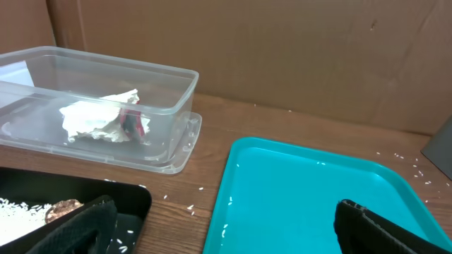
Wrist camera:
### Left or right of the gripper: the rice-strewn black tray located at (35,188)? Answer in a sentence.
For the rice-strewn black tray located at (35,188), it's left.

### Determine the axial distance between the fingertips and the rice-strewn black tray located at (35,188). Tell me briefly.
0.132 m forward.

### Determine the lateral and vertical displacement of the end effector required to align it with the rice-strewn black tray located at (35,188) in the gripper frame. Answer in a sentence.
The alignment correction needed for the rice-strewn black tray located at (35,188) in the end effector's frame is 0.219 m left and 0.105 m down.

